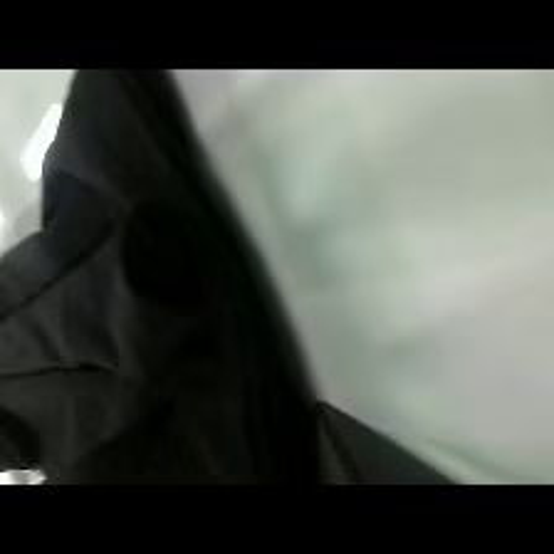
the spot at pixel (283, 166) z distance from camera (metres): 0.155
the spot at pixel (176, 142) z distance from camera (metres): 0.188
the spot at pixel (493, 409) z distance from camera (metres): 0.130
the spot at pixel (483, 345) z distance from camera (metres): 0.126
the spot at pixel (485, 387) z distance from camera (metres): 0.129
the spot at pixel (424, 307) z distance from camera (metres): 0.135
